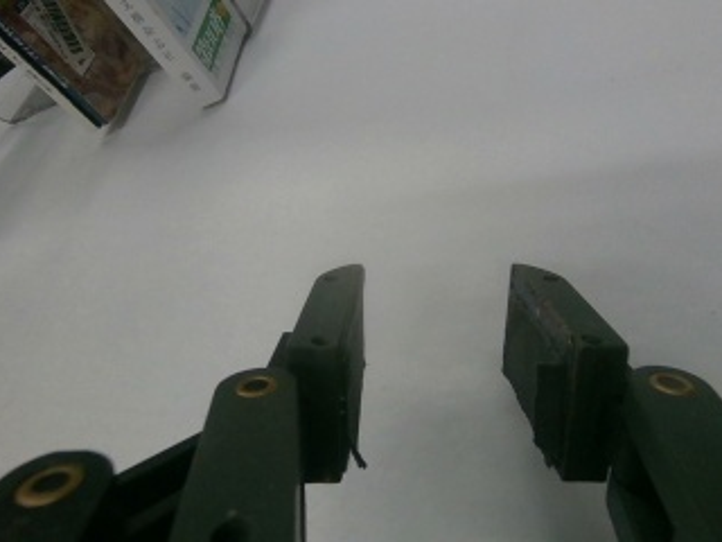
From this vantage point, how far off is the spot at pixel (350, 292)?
9.0 cm.
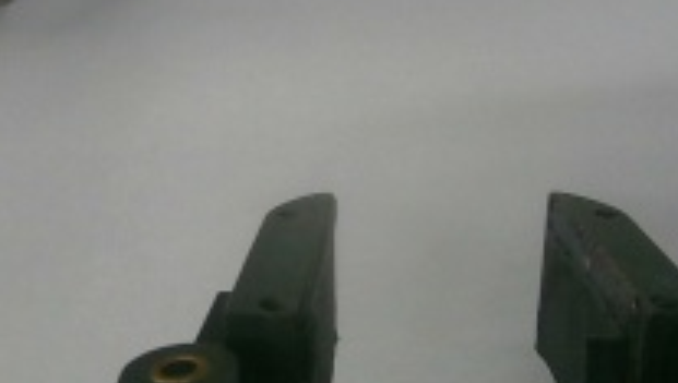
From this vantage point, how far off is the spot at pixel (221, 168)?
19.0 cm.
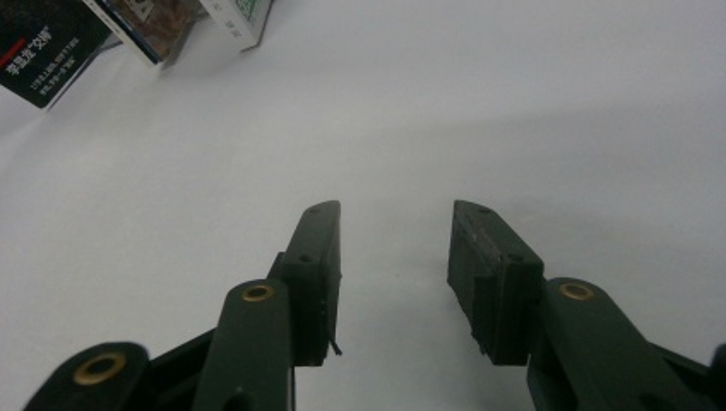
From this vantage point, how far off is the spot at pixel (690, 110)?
12.1 cm.
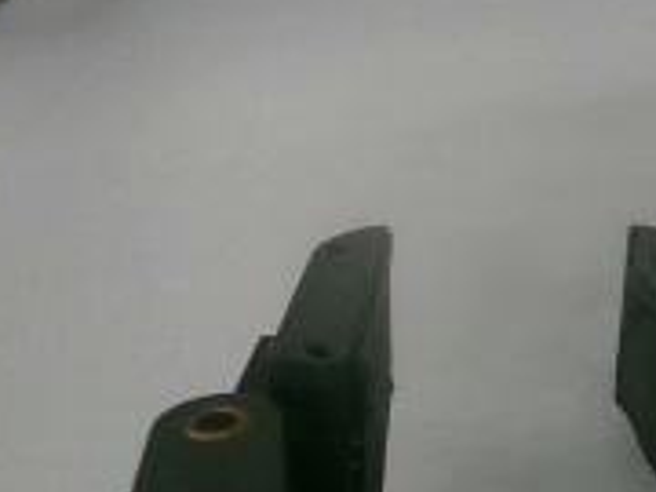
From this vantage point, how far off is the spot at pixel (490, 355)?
13.5 cm.
